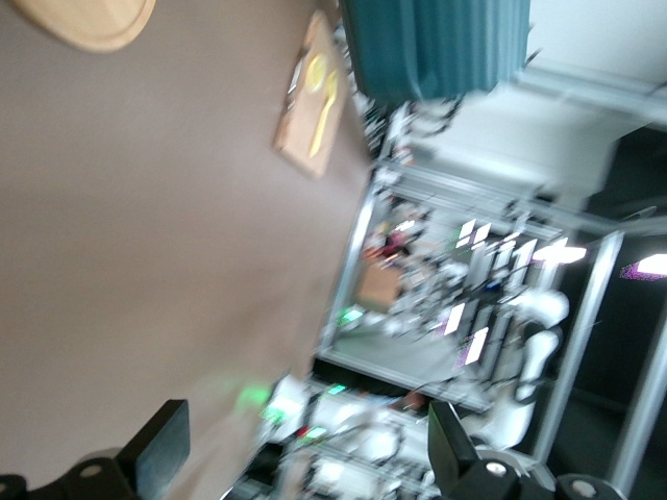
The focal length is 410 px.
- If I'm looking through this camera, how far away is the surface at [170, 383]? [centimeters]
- 58.8 cm
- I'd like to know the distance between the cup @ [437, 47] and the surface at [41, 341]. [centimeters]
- 36.5 cm
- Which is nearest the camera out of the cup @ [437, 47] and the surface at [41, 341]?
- the cup @ [437, 47]
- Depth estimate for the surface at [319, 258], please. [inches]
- 56.4 in
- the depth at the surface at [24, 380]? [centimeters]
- 32.7 cm
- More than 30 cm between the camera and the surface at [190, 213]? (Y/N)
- Y
